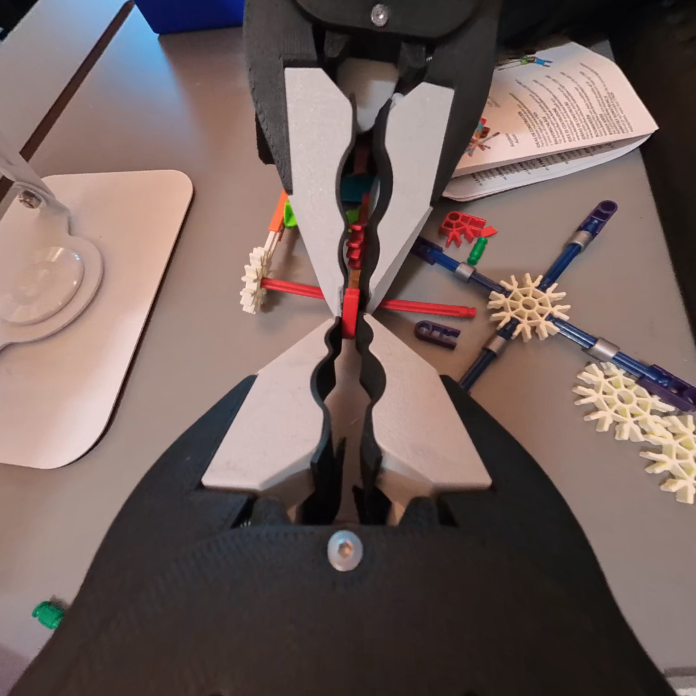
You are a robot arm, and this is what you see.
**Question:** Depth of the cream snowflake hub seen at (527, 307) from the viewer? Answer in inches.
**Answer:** 6.2

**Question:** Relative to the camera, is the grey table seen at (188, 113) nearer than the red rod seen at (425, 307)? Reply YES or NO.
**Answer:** NO

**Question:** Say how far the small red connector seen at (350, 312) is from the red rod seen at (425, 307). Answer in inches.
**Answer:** 1.9

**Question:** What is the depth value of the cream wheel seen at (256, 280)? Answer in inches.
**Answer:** 6.5

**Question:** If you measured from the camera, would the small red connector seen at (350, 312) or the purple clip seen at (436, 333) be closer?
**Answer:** small red connector

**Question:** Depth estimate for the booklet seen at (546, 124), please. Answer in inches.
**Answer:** 7.0

